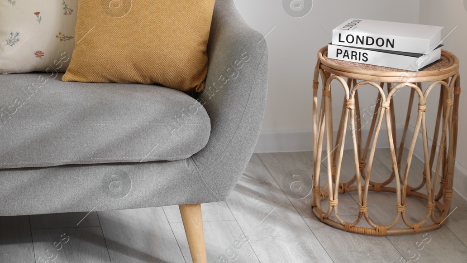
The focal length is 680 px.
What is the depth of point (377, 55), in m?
1.969
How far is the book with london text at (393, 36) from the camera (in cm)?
198.5
